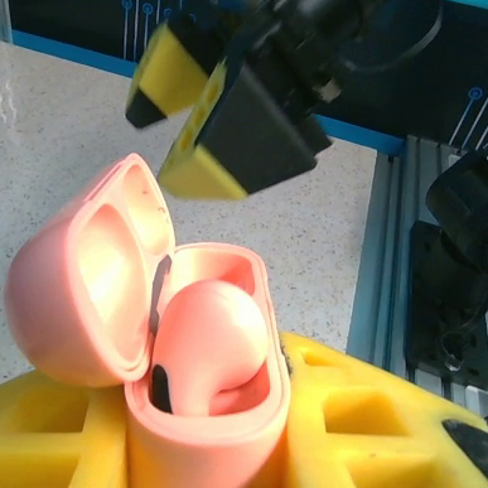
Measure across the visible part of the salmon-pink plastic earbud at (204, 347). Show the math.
Physical size ≈ 1.6 cm
Opposite edges: (154, 345), (266, 351)
Size in the image = √((266 − 154)² + (351 − 345)²) = 112 px
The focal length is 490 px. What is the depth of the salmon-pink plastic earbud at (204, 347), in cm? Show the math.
Depth = focal length × physical size / size in the image = 490 × 1.6 / 112 = 7.0 cm
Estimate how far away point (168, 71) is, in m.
0.30
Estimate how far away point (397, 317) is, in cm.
46.4
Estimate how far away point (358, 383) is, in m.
0.07
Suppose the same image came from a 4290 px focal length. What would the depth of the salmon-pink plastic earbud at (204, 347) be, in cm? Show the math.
Depth = focal length × physical size / size in the image = 4290 × 1.6 / 112 = 61.3 cm
